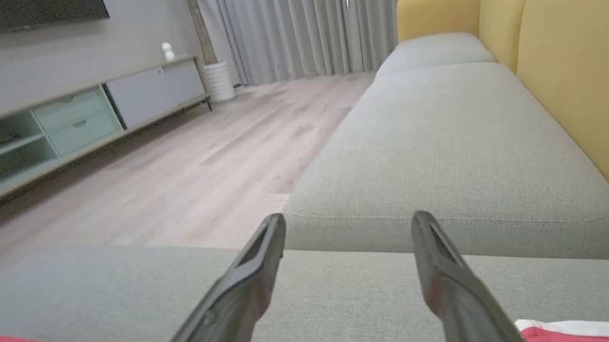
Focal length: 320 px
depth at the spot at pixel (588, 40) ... 0.58 m
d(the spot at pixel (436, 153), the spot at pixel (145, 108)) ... 2.35 m
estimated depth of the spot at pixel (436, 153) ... 0.56 m
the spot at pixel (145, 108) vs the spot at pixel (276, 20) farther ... The spot at pixel (276, 20)
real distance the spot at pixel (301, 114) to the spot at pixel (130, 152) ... 1.23 m
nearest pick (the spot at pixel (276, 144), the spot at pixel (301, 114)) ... The spot at pixel (276, 144)
